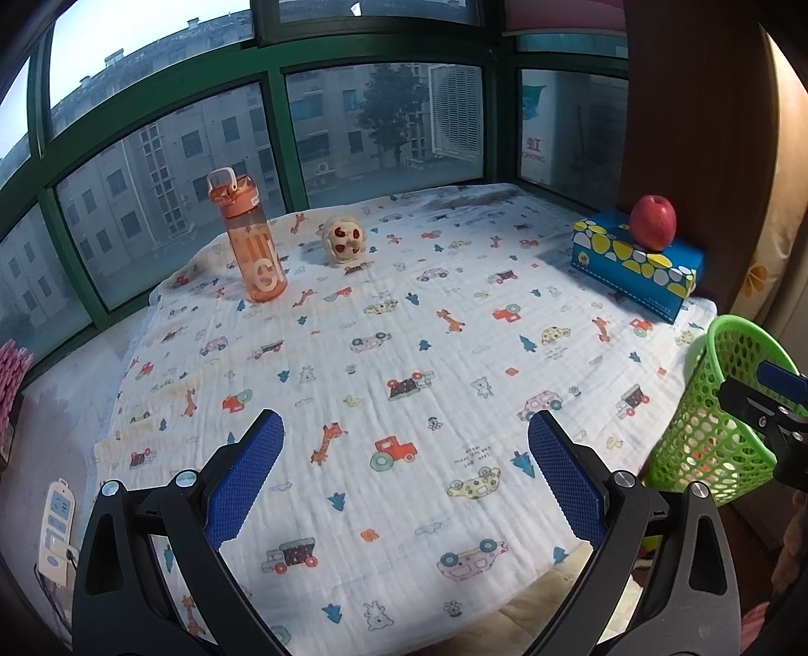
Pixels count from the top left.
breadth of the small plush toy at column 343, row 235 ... 8.1 cm.
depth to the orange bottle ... 37.9 cm.
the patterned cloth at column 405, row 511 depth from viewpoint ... 23.2 cm.
